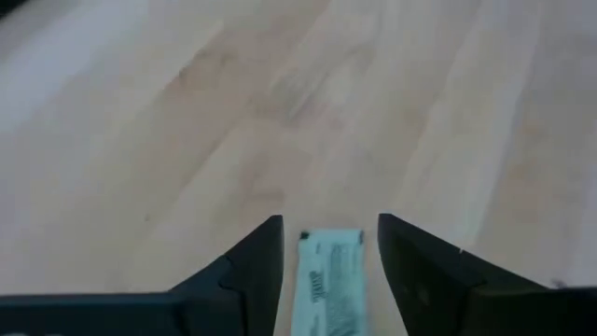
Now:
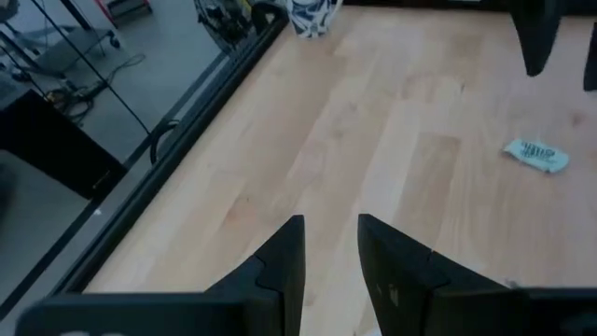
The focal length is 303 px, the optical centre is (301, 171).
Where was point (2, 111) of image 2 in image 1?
out of view
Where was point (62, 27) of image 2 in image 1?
out of view
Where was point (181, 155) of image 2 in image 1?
out of view
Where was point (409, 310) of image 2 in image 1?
on the gripper
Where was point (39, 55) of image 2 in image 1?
out of view
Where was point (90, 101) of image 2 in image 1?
out of view
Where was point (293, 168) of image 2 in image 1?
[321, 22]
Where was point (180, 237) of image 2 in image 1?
[59, 104]
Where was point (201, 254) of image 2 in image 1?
[106, 148]
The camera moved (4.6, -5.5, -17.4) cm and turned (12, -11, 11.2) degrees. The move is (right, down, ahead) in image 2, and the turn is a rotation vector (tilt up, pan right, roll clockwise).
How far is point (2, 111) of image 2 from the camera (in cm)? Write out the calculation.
Match in image 1: out of view, so can't triangulate
Depth ≈ 116.0 cm
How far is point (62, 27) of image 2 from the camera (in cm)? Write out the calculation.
Match in image 1: out of view, so can't triangulate
Depth ≈ 264.5 cm
